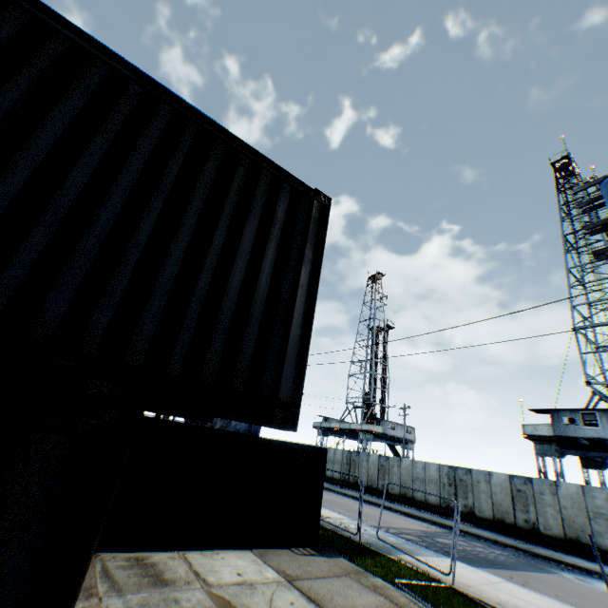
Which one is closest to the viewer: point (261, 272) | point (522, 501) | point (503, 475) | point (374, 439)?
point (261, 272)

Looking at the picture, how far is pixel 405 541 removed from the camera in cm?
1294

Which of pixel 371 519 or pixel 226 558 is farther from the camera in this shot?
pixel 371 519

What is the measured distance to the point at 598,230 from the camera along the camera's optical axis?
21.4ft

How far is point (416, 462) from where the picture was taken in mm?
25047

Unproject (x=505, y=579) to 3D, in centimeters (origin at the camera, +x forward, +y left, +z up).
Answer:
(1004, -667, -911)

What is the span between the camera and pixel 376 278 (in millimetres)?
58562

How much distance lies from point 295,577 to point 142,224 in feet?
29.5

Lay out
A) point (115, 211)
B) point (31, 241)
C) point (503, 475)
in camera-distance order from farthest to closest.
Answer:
point (503, 475) > point (115, 211) > point (31, 241)

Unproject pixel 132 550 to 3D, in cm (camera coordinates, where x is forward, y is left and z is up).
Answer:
(741, 418, -601)

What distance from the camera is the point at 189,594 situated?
5930mm

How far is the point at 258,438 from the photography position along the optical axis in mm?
10016

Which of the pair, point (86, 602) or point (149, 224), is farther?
point (86, 602)

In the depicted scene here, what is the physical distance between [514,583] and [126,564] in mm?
11605

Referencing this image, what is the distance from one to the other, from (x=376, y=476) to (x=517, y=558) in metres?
14.3

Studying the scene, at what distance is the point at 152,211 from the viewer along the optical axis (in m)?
2.75

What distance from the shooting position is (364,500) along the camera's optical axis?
2425cm

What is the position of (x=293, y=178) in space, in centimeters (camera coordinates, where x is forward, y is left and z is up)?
(392, 14, 162)

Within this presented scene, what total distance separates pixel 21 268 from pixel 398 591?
34.0 feet

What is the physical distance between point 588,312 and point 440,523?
84.1 feet

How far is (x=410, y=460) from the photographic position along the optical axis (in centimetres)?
2550

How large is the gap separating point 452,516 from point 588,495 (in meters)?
8.34

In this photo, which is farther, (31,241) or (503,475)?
(503,475)
